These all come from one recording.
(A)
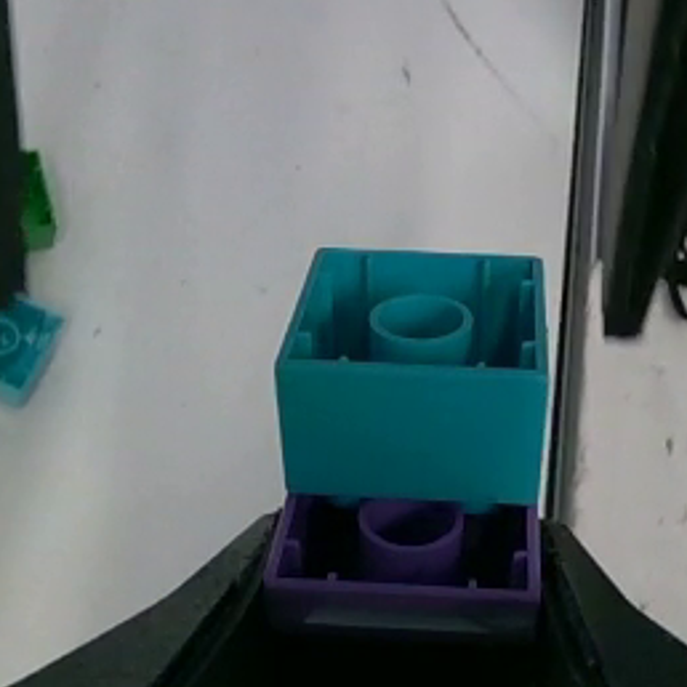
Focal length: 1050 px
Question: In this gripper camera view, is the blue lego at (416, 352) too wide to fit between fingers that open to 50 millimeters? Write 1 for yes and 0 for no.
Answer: 0

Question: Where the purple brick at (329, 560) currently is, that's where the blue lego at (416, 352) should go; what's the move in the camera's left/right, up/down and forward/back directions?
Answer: Left by 11 millimeters, down by 26 millimeters and forward by 3 millimeters.

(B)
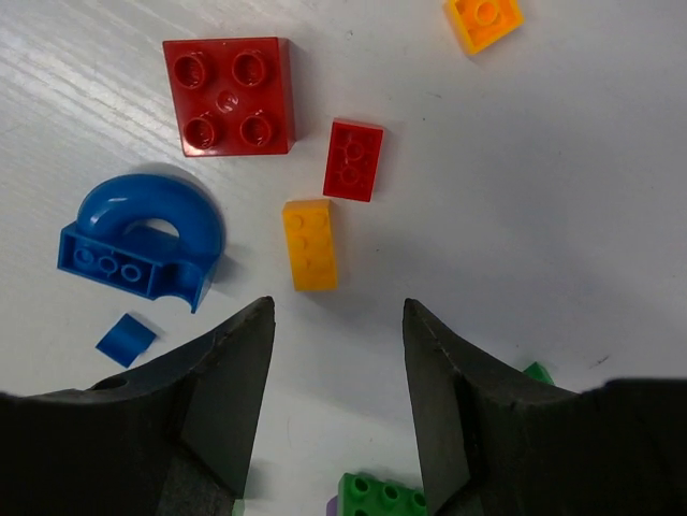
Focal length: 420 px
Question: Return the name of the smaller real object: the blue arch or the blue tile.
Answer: The blue tile.

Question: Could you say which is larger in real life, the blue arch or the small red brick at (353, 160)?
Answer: The blue arch.

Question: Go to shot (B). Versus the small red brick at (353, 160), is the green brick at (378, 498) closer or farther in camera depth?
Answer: Farther.

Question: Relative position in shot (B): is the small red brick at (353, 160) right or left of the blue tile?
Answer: Right.

